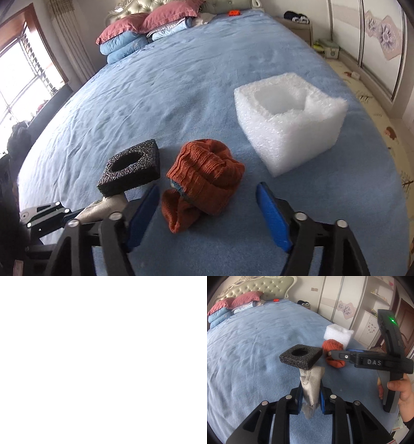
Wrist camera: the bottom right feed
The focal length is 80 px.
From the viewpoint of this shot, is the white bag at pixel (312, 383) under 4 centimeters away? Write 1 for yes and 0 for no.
0

